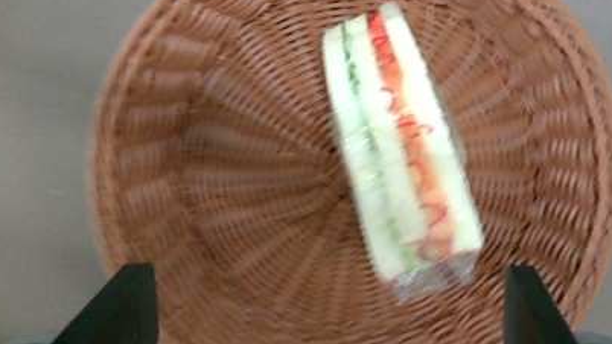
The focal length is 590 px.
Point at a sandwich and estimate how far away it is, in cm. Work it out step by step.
Pixel: (399, 154)
Edge pixels: (346, 167), (451, 135)
Apparent size = sqrt((451 - 346)**2 + (167 - 135)**2) = 110 px
True size ~ 5.1 cm
Distance = focal length * true size / apparent size = 590 * 5.1 / 110 = 27.4 cm
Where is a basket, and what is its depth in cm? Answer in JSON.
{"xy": [192, 169], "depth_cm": 36.2}
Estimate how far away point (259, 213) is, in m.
0.363
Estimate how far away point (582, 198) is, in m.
0.334
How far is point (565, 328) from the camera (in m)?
0.117
